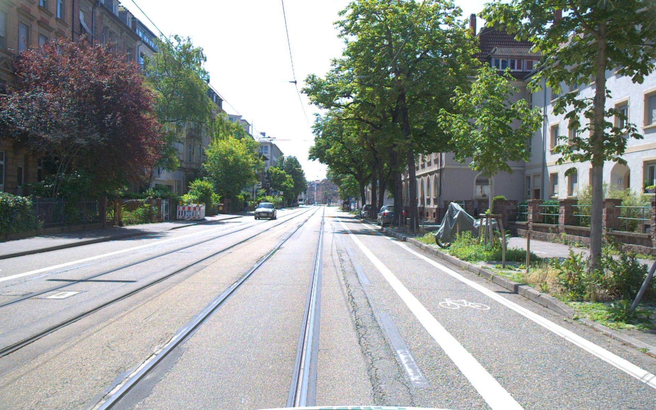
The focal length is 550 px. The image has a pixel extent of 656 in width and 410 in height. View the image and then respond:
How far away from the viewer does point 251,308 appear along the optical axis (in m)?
8.09

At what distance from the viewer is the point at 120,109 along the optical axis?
25.6 meters

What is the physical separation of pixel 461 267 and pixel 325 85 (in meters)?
21.5

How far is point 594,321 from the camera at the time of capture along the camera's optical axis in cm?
774

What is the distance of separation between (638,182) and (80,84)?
1022 inches

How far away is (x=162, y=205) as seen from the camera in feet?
126

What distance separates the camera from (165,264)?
13519 mm

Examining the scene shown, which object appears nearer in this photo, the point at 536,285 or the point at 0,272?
the point at 536,285

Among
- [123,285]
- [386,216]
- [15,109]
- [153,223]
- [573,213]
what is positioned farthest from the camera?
[386,216]

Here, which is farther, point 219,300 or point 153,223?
point 153,223

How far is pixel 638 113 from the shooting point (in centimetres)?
2621

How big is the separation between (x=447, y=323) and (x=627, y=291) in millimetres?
3757

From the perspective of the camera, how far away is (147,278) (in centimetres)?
1098

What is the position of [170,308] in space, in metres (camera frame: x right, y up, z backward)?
(-2.35, -1.46, -7.96)

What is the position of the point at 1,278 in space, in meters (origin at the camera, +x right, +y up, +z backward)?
(-6.48, -1.43, -10.78)

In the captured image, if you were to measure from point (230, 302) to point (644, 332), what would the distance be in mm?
5736

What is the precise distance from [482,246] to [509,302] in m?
6.67

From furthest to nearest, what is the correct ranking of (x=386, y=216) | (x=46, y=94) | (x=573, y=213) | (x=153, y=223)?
(x=386, y=216)
(x=153, y=223)
(x=46, y=94)
(x=573, y=213)

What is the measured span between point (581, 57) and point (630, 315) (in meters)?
5.24

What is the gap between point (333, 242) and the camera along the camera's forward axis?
73.1 feet

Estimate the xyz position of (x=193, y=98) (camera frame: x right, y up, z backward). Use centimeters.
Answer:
(-1089, 762, -4283)

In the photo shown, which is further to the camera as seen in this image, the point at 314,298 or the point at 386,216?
the point at 386,216

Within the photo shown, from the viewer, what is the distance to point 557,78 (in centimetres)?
1118
